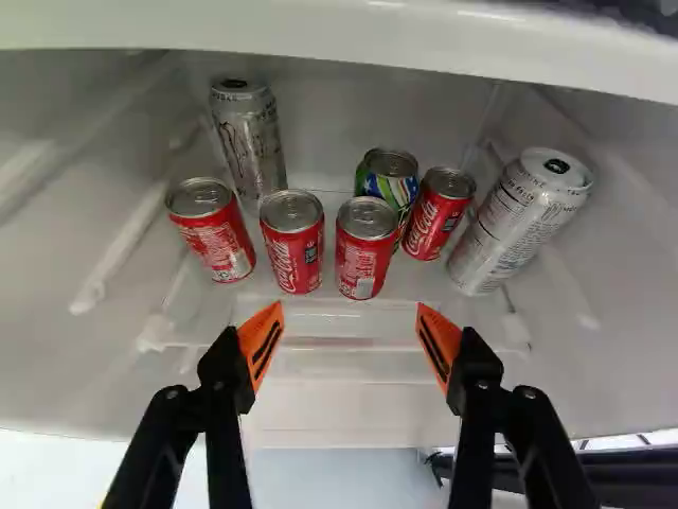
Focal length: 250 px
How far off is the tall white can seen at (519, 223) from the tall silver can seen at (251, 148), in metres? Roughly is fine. 0.26 metres or so.
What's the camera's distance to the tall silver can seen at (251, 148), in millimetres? That's 263 millimetres.
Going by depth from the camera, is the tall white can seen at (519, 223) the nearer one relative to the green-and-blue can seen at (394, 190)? Yes.
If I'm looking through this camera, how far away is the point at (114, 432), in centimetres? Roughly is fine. Looks like 22 centimetres.
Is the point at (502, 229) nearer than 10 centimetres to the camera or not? No.
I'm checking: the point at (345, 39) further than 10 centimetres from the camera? No.
